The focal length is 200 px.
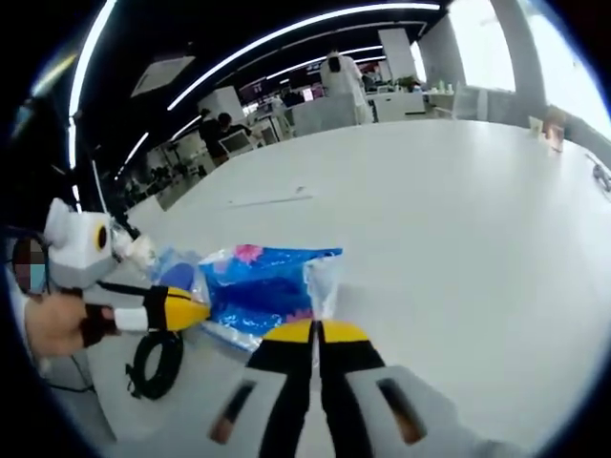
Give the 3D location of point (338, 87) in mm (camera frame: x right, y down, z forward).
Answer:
(282, -1707, 1893)

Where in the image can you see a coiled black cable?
(153, 363)

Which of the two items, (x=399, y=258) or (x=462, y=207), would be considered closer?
(x=399, y=258)

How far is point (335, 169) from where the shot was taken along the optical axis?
0.434 metres

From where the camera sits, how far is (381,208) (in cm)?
27.6

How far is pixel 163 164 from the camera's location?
13.790ft

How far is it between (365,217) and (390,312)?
0.147 metres

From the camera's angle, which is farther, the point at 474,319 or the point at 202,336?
the point at 202,336

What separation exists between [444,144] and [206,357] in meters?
0.627

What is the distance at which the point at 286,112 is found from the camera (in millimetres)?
2341

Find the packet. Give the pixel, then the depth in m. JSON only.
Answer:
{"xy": [258, 286], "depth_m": 0.154}

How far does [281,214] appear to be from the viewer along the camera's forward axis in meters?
0.348

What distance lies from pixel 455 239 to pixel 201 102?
629.1 cm

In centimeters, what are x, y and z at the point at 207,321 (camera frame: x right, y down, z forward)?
(-10.3, 8.6, 16.0)

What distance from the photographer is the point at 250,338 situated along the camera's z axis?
0.142 metres

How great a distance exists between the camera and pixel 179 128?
4132 mm

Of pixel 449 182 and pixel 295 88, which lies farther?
pixel 295 88

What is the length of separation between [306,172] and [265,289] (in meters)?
0.373

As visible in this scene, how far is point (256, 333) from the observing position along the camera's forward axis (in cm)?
14.4
